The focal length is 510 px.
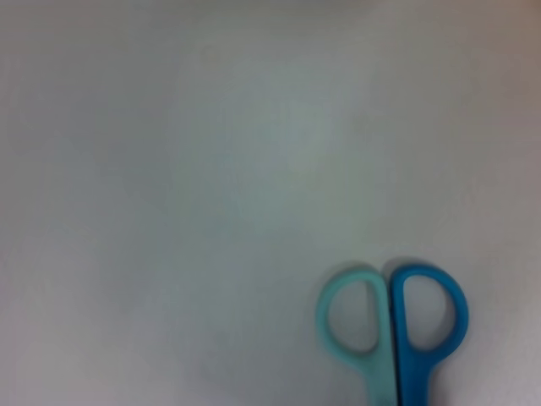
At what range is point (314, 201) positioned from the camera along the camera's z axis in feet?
0.615

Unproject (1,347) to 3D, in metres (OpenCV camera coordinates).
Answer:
(-0.101, 0.053, 0.190)

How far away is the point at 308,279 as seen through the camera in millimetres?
186

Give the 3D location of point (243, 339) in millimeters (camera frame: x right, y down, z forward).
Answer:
(-12, 49, 186)

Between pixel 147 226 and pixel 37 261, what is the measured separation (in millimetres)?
43

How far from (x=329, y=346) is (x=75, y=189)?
0.110 metres

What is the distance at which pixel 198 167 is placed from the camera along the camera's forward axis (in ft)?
0.624

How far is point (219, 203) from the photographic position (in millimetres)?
189

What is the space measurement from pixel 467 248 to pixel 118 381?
0.442 feet

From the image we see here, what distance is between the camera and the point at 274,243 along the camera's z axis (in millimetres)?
187

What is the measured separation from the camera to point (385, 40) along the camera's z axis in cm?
18.9

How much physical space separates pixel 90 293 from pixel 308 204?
87 mm

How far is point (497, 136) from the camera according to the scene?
0.185 meters

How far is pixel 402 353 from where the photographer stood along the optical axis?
0.180 metres

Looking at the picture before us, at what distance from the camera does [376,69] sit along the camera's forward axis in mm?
189

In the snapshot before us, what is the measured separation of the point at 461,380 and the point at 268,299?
7.4cm

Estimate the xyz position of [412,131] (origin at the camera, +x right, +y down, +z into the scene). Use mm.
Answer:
(49, -26, 187)
